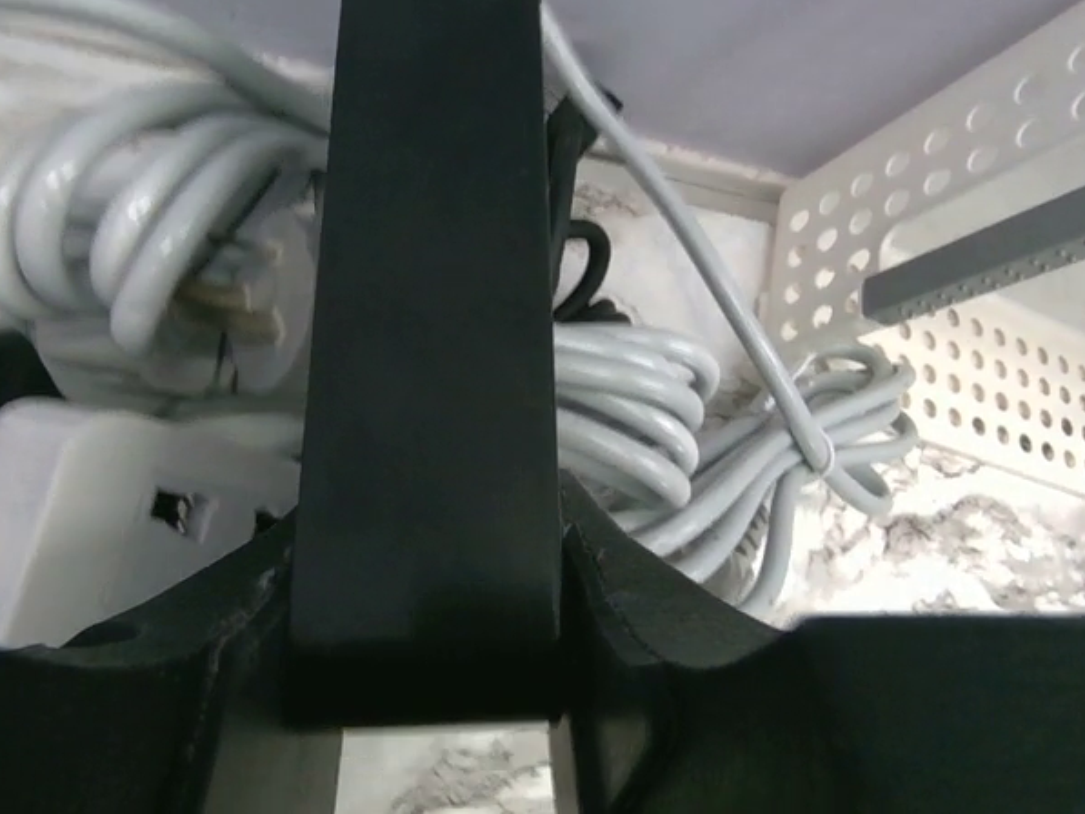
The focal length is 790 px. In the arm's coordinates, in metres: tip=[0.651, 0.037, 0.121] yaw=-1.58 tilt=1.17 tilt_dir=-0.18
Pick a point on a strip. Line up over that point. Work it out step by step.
Strip: pixel (115, 507)
Going straight down, the gripper lands at: (347, 528)
Error right in the image ≈ -0.058 m
Error up in the image ≈ -0.007 m (measured parallel to the ground, though from here the point appears above the landing spot)
Image right, in the arm's axes = (cos(yaw), sin(yaw)) = (cos(-1.58), sin(-1.58)) = (-0.009, -1.000)
Image up, in the arm's axes = (-sin(yaw), cos(yaw)) = (1.000, -0.009)
Move = error right × image right + error up × image up = -0.058 × (-0.009, -1.000) + (-0.007) × (1.000, -0.009) = (-0.006, 0.058) m
Target = tip + move = (0.651, 0.037) + (-0.006, 0.058) = (0.645, 0.095) m
Distance to move = √((-0.006)² + 0.058²) = 0.058 m
Lined up before moving (within 0.02 m)? 0.058 ≥ 0.02, so no
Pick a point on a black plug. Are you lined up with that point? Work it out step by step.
Black plug: pixel (429, 306)
Going straight down, the gripper lands at: (347, 528)
Error right in the image ≈ -0.020 m (measured parallel to the ground, though from here the point appears right of the landing spot)
Error up in the image ≈ 0.017 m
Image right, in the arm's axes = (cos(yaw), sin(yaw)) = (cos(-1.58), sin(-1.58)) = (-0.009, -1.000)
Image up, in the arm's axes = (-sin(yaw), cos(yaw)) = (1.000, -0.009)
Move = error right × image right + error up × image up = -0.020 × (-0.009, -1.000) + 0.017 × (1.000, -0.009) = (0.017, 0.020) m
Target = tip + move = (0.651, 0.037) + (0.017, 0.020) = (0.668, 0.057) m
Distance to move = √(0.017² + 0.020²) = 0.026 m
Lined up (within 0.02 m)? 0.026 ≥ 0.02, so no
